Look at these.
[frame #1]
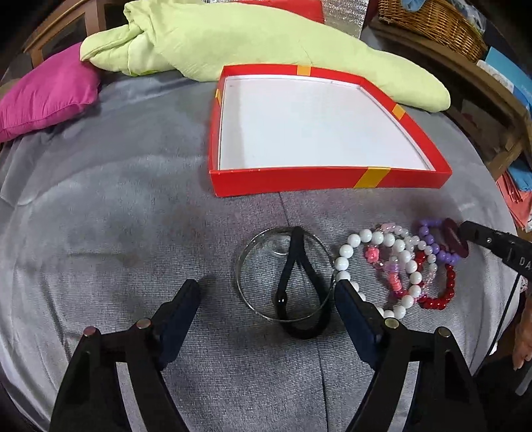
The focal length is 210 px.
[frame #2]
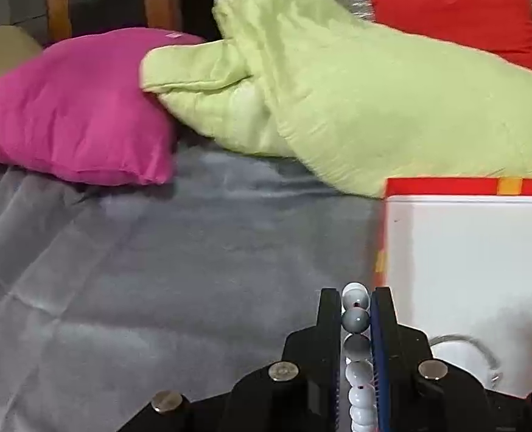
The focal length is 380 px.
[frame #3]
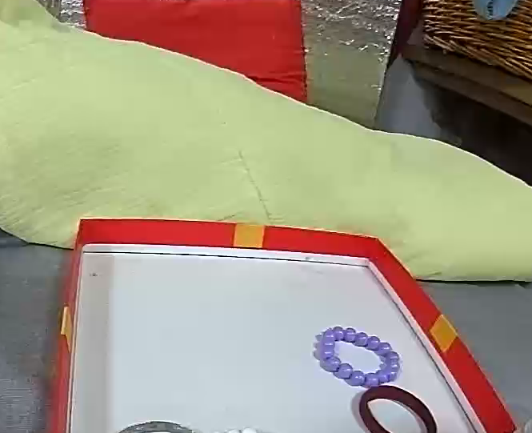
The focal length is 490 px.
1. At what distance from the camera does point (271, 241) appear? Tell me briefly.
Roughly 42 cm from the viewpoint.
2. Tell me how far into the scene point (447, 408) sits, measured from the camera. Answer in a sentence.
Point (447, 408) sits about 30 cm away.
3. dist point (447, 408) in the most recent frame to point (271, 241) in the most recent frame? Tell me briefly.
roughly 20 cm
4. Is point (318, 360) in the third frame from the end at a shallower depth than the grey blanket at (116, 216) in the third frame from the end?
Yes
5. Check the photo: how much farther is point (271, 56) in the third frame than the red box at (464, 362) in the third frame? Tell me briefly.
Roughly 58 cm.
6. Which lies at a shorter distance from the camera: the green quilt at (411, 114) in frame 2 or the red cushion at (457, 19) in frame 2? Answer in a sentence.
That would be the green quilt.
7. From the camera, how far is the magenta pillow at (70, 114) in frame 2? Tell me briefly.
About 45 cm.
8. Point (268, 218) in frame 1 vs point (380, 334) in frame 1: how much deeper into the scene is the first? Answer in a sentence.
Point (268, 218) in frame 1 is farther by 9 cm.
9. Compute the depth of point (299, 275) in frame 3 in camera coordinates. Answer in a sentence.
I'd say 41 cm.
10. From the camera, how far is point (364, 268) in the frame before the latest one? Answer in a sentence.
Its depth is about 32 cm.
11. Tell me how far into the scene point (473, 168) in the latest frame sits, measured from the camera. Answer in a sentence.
I'd say 54 cm.
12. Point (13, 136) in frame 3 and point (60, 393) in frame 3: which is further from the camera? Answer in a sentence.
Point (13, 136) in frame 3 sits farther back.
